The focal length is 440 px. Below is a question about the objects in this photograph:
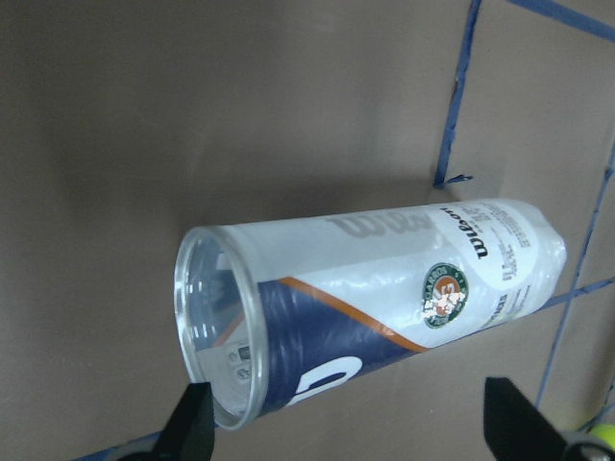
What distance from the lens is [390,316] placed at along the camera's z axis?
173mm

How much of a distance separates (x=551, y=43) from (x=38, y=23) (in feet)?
1.00

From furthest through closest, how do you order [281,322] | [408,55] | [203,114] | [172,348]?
[408,55] → [172,348] → [203,114] → [281,322]

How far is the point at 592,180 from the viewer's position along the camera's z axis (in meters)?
0.40

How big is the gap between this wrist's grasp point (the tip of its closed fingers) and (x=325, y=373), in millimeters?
10

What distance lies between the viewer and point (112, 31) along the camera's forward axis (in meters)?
0.15

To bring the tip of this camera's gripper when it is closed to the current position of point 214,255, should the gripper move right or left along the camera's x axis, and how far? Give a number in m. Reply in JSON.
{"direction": "left", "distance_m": 0.050}

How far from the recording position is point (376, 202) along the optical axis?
0.26 m

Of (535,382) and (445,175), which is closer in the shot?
(445,175)

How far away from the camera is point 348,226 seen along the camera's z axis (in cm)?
18.4

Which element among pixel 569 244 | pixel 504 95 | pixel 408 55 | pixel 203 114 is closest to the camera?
pixel 203 114

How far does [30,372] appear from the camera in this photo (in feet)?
0.57

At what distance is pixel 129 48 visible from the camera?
16.0 cm

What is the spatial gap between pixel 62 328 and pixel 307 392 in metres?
0.10

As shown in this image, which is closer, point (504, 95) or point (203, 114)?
point (203, 114)

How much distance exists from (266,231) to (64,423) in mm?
123

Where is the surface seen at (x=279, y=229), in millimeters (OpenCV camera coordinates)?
(-12, 0, 169)

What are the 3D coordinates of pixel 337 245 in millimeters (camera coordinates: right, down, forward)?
(10, 6, 172)

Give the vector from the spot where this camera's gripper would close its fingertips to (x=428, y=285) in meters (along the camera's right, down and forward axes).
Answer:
(0.037, -0.035, 0.025)

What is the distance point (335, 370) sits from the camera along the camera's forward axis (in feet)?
0.54

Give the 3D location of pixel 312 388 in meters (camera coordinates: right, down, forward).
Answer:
(0.000, 0.058, 0.161)

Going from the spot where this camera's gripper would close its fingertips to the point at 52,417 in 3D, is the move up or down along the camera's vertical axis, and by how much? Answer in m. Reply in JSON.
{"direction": "down", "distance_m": 0.020}

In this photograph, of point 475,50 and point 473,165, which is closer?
point 475,50

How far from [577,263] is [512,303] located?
26.4 centimetres

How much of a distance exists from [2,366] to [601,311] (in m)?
0.58

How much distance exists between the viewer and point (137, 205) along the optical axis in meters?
0.18

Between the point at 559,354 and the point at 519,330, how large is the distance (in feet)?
0.39
